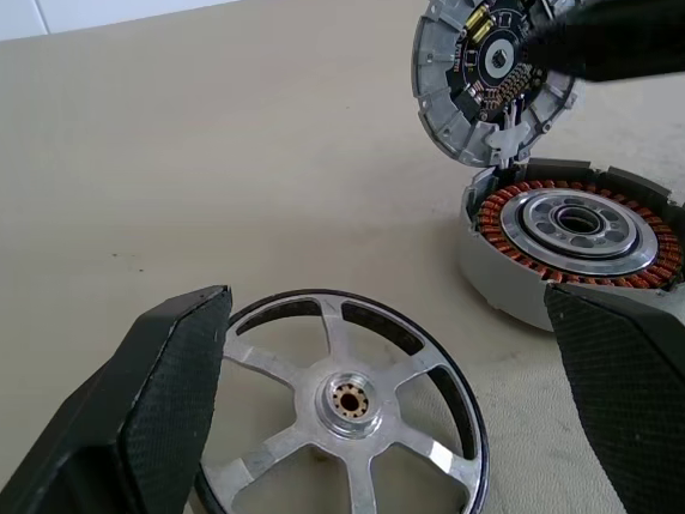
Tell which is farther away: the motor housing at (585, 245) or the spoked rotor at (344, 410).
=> the motor housing
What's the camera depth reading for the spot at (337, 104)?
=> 33.6 centimeters
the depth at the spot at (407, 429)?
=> 12.0 centimeters
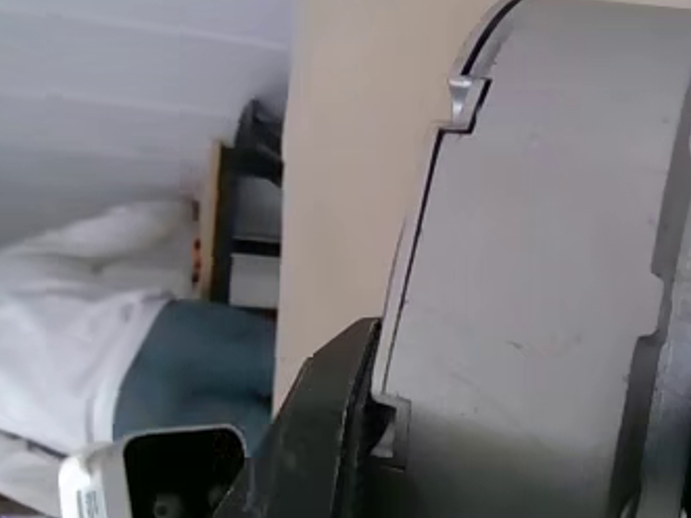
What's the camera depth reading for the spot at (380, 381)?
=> 8.0 centimeters
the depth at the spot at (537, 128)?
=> 8.3 centimeters
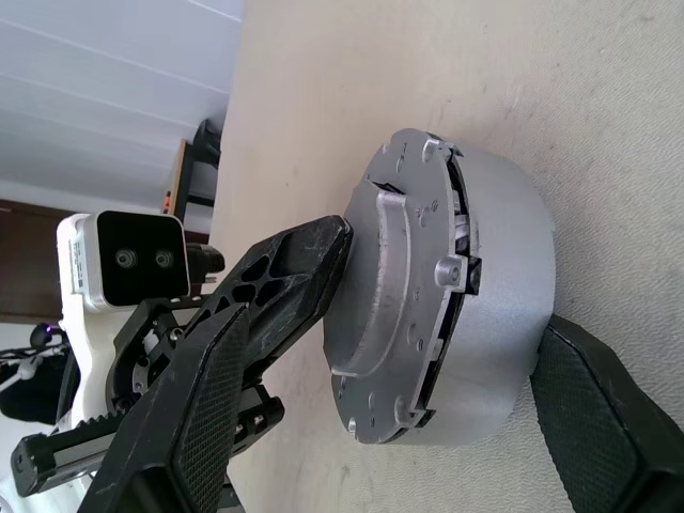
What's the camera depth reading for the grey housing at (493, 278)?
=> 8.5 centimeters
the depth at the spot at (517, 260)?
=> 8.8 centimeters
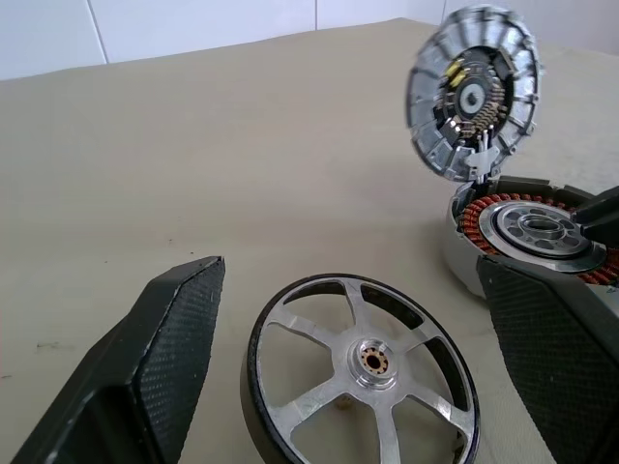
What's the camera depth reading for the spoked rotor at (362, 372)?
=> 12.0 centimeters
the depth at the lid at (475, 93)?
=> 19.9 centimeters
